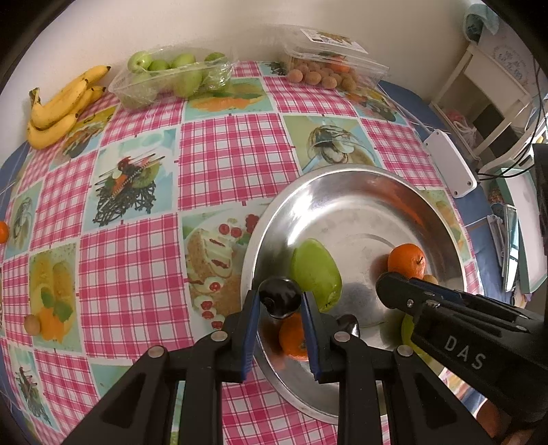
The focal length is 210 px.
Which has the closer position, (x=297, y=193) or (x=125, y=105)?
(x=297, y=193)

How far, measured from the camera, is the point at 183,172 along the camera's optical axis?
188mm

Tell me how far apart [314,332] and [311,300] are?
0.084 ft

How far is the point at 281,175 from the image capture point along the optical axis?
20.2cm

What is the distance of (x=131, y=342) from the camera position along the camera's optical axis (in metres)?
0.130

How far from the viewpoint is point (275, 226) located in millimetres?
155

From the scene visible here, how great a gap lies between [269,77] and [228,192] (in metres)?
0.246

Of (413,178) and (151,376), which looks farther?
(413,178)

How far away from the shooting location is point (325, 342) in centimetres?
7.7

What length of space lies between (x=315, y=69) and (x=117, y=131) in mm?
314

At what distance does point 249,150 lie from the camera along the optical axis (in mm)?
206

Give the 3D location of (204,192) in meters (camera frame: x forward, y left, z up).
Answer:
(0.184, 0.068, 0.045)

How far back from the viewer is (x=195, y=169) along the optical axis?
191 mm

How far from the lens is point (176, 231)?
0.549 feet

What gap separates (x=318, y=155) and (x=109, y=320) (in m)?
0.268

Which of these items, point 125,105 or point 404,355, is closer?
point 404,355

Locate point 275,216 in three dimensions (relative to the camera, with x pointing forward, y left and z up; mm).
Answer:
(151, 2, 18)
